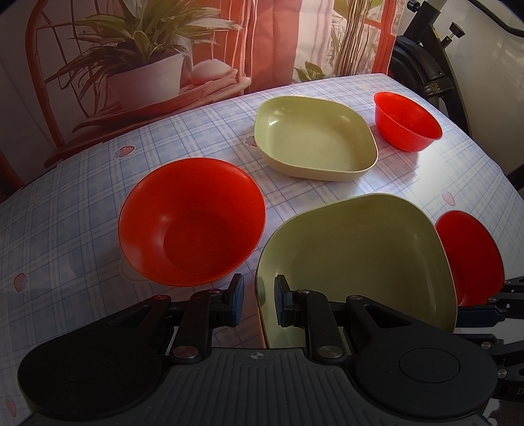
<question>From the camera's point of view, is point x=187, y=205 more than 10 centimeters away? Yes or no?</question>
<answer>yes</answer>
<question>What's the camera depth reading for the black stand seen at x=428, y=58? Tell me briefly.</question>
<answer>49.1 centimeters, roughly.</answer>
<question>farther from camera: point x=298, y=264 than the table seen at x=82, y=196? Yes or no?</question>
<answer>no</answer>
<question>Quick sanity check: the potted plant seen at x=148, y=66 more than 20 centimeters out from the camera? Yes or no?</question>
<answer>yes</answer>
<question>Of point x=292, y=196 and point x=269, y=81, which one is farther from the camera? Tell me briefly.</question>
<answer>Point x=269, y=81 is the farther one.</answer>
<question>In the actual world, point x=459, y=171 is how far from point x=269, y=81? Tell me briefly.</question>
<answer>Estimated: 41.4 centimeters.</answer>
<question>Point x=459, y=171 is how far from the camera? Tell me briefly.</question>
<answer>About 28.1 centimeters.</answer>
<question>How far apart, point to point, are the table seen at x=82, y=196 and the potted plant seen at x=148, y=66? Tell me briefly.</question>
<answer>The distance is about 23.3 centimeters.</answer>
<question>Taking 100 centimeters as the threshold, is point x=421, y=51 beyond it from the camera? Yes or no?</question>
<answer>no</answer>
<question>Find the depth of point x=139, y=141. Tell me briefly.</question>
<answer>28.5 centimeters.</answer>
